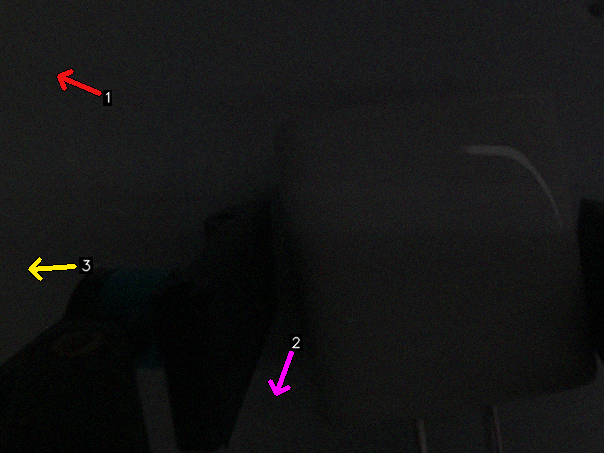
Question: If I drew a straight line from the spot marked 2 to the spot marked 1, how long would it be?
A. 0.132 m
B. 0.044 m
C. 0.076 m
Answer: C. 0.076 m

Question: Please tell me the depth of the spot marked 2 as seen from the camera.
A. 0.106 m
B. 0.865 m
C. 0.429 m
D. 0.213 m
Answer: A. 0.106 m

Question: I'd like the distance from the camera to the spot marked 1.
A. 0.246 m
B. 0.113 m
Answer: B. 0.113 m

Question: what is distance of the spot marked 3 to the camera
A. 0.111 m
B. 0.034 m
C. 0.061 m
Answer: A. 0.111 m

